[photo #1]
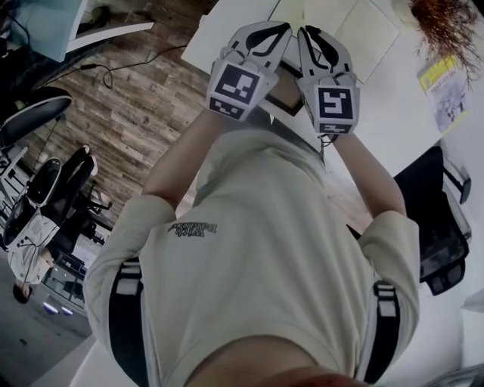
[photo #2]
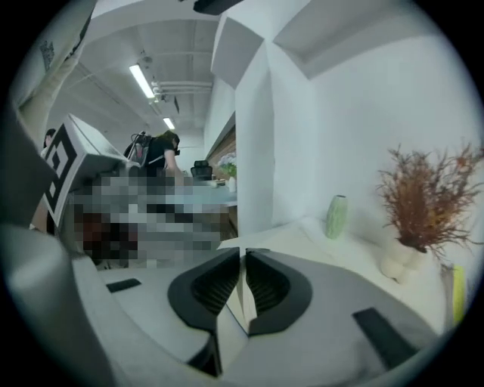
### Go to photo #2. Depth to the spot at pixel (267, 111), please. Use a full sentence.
Seen from the camera, the spot at pixel (267, 111) lies at a depth of 0.324 meters.

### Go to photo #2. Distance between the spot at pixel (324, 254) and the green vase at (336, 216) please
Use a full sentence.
The distance of the spot at pixel (324, 254) from the green vase at (336, 216) is about 0.105 meters.

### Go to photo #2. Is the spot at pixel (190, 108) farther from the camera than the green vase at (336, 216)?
yes

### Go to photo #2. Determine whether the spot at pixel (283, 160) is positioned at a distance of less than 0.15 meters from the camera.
no

